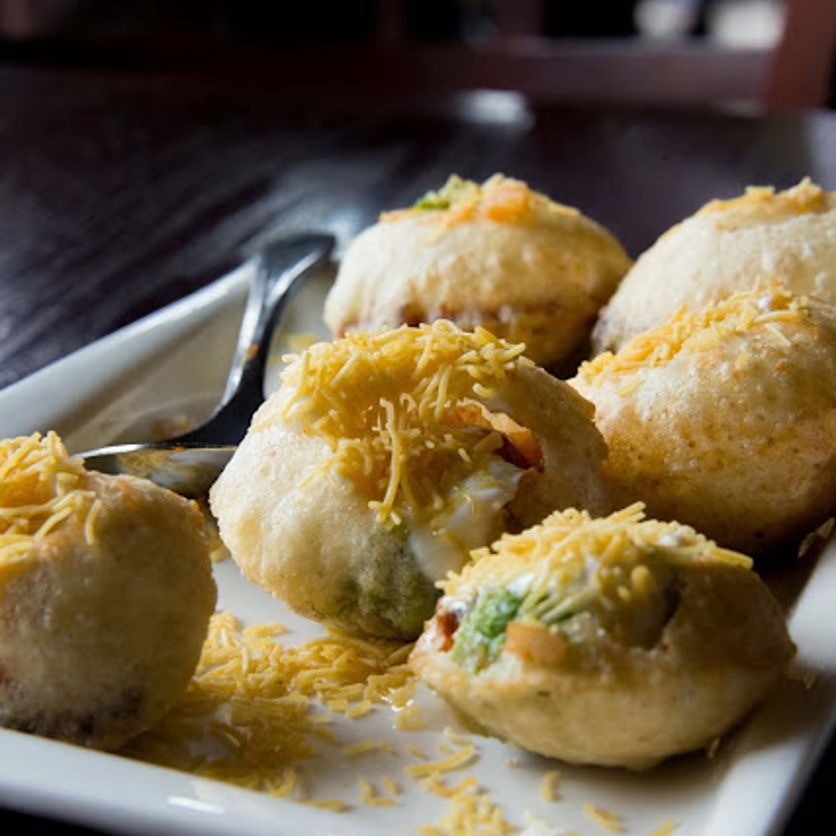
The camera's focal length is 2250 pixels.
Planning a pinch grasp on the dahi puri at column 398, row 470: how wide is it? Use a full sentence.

The estimated width of the dahi puri at column 398, row 470 is 5.1 cm.

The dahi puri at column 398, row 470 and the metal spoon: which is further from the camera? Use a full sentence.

Depth comparison of the dahi puri at column 398, row 470 and the metal spoon: the farther is the metal spoon.

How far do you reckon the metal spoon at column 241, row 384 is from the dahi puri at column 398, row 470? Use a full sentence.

distance from the metal spoon at column 241, row 384 to the dahi puri at column 398, row 470 is roughly 9.6 cm

